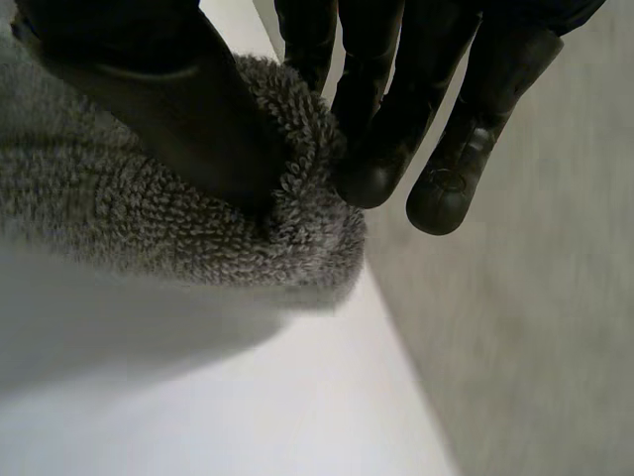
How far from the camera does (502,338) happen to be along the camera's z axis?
561 mm

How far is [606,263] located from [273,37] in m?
0.627

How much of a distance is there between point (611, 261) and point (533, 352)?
0.158 m

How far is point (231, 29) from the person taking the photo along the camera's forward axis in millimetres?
550

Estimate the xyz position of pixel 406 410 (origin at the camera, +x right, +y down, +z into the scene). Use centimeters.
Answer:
(12.9, 24.2, 53.7)

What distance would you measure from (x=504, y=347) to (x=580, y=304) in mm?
114

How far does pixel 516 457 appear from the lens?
0.559m

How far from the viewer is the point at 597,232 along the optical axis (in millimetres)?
507

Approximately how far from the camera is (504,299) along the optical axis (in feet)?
1.829

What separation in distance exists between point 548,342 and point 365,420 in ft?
0.968

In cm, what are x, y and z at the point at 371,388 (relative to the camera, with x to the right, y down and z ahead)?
(7.1, 18.6, 47.2)

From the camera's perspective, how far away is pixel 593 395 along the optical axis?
1.695 ft

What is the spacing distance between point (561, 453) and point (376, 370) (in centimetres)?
29.2

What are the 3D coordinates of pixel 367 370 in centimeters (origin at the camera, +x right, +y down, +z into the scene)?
(6.6, 16.7, 48.0)

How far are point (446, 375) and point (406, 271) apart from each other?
0.555 ft

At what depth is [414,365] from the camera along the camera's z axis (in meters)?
0.615

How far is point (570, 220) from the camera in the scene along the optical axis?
0.519 m

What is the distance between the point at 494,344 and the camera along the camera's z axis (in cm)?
56.6
